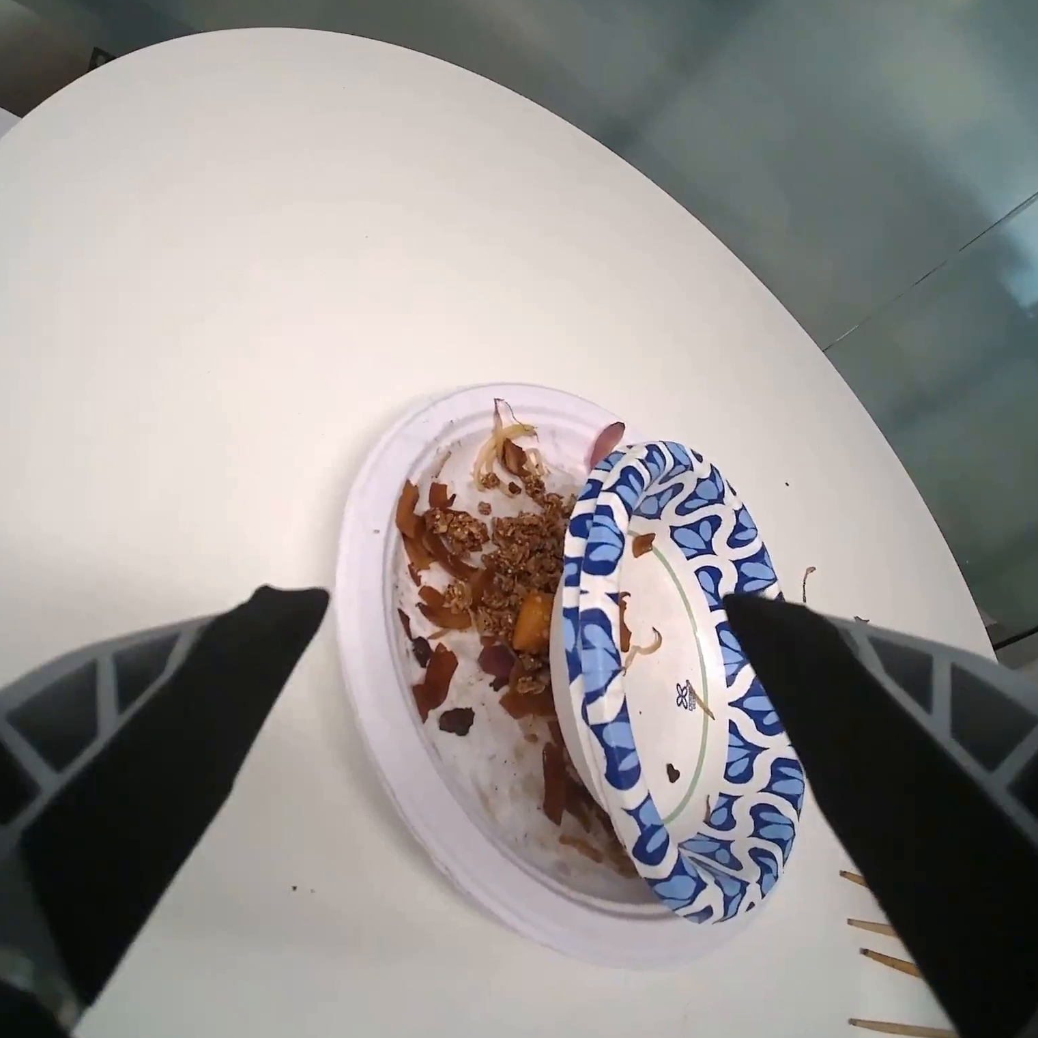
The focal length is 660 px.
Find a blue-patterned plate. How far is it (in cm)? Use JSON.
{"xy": [675, 737], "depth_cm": 29.0}
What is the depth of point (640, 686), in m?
0.289
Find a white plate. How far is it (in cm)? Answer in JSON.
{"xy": [463, 794], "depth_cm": 21.9}
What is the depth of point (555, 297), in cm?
46.3
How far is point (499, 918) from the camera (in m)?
0.188
